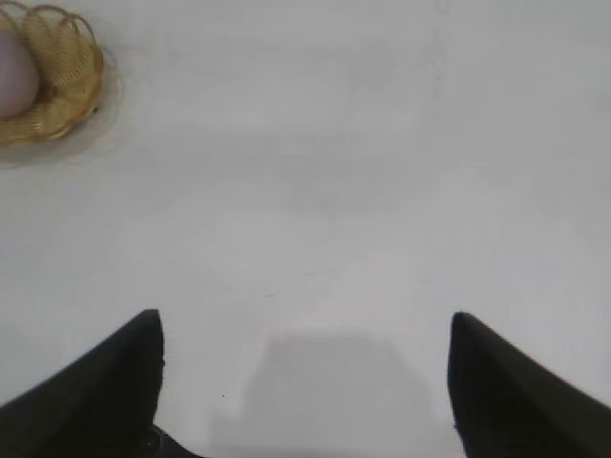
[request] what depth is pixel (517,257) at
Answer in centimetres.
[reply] 33.2 cm
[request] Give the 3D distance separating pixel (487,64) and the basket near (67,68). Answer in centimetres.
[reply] 31.9 cm
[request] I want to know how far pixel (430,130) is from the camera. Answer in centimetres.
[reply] 36.3 cm
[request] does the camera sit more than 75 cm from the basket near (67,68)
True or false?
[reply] false
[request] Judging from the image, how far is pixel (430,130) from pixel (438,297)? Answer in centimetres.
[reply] 12.3 cm
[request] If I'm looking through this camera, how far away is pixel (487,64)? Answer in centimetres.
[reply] 37.6 cm
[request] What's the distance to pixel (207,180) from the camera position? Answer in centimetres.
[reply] 36.3 cm
